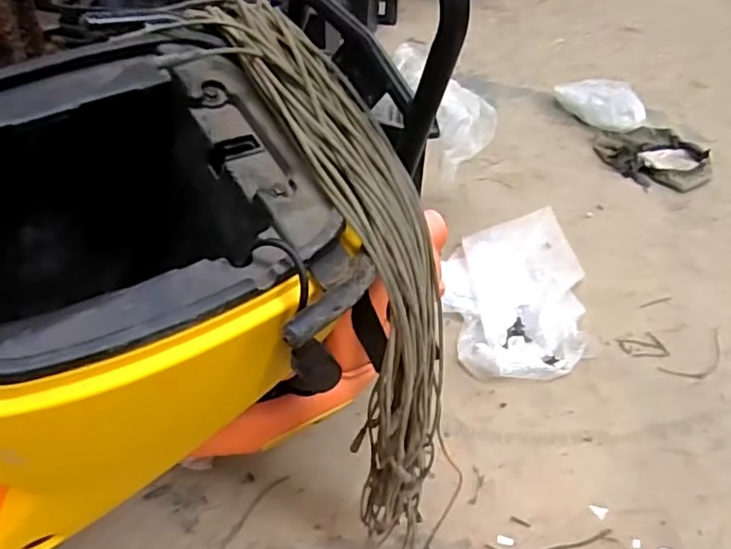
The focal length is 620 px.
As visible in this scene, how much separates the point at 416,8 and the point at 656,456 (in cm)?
200.1

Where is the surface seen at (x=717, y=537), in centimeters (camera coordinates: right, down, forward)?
(49.4, 37.0, 86.9)

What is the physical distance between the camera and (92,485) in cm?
57.5

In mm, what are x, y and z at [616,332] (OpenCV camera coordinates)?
(473, 110, 1181)

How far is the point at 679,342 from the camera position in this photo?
118.4 cm

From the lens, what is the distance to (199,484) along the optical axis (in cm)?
89.7

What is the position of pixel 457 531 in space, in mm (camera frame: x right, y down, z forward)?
(128, 358, 857)

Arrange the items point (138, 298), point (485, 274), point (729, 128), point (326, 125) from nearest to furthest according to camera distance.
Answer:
1. point (138, 298)
2. point (326, 125)
3. point (485, 274)
4. point (729, 128)

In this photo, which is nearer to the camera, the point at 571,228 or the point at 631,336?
the point at 631,336

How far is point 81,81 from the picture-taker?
18.97 inches

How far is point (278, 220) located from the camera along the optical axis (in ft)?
1.498

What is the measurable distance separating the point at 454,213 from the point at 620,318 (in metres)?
0.428

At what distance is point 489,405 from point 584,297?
1.256ft

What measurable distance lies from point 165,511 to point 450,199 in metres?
0.923

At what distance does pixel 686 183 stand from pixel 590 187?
0.794 ft

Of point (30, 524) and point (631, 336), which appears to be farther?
point (631, 336)

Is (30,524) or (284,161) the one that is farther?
(30,524)

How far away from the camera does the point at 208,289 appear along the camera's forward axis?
416mm

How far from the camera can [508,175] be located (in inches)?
64.78

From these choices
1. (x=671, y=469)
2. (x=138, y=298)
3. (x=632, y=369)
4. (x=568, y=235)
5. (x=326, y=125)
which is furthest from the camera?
(x=568, y=235)

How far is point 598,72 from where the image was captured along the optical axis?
7.255 ft

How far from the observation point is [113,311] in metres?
0.398

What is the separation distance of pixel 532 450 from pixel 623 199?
0.840 metres
